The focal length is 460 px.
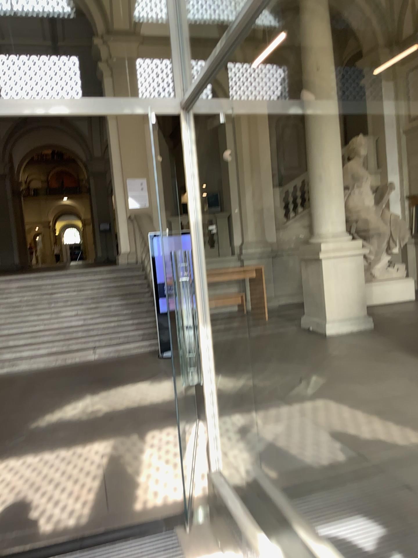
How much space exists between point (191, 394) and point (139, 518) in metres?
2.30

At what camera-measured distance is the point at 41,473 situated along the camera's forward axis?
3.33 metres

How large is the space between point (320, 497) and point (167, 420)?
180 cm

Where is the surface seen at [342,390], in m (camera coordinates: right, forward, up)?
(1.32, 4.57, -1.16)

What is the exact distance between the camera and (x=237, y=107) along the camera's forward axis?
2494 millimetres

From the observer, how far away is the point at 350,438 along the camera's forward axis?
11.5 ft

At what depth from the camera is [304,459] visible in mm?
3244

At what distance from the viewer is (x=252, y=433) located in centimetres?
378

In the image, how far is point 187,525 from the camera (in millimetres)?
2652

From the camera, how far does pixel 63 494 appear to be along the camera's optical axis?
3.01 metres

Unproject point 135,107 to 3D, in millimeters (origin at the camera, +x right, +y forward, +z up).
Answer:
(-392, 2479, 889)

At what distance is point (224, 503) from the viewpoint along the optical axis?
2156 mm

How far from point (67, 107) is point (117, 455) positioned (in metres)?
2.52

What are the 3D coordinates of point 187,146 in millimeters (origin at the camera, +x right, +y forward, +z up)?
(-115, 2559, 701)

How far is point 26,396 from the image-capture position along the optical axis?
497cm

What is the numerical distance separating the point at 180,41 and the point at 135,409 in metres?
3.34
